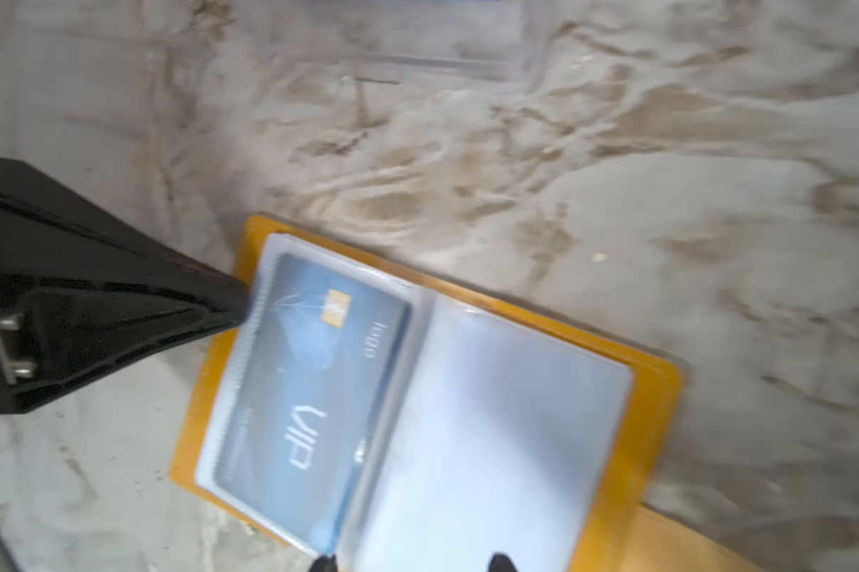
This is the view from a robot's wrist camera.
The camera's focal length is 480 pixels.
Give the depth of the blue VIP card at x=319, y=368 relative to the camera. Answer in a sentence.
It's about 166 millimeters away.

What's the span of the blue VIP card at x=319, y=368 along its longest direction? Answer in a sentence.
It measures roughly 85 millimeters.

